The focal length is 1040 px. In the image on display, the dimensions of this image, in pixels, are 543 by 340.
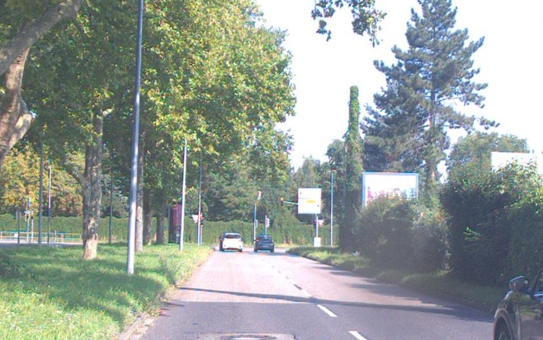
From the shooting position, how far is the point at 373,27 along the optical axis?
22.7m

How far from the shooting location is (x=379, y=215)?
4595cm

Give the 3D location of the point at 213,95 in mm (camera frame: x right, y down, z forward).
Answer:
(-2199, -2678, 39438)

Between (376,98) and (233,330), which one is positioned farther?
(376,98)

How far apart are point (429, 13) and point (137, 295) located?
59362 mm

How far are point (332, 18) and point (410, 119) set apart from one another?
169 feet

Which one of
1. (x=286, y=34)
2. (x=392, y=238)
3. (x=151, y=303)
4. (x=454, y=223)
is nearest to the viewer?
(x=151, y=303)

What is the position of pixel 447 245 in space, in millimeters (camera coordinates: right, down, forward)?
(5086, 2072, 29885)

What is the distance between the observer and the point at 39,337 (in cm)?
1069

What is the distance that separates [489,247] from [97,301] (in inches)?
491

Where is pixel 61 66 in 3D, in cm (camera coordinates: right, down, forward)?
(-519, -242, 2574)

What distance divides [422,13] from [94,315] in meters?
62.8

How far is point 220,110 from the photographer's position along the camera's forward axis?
129 ft

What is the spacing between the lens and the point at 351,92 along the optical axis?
72674 mm

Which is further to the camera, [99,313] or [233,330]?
[233,330]

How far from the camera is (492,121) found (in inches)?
2941

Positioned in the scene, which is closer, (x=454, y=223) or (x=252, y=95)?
(x=454, y=223)

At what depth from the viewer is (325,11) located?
77.4 feet

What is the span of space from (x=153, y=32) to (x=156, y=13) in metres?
3.16

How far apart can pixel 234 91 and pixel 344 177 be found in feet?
120

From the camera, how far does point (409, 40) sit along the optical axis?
7456 centimetres

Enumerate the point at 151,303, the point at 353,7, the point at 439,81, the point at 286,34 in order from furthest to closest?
1. the point at 439,81
2. the point at 286,34
3. the point at 353,7
4. the point at 151,303

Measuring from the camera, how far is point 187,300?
77.4 feet
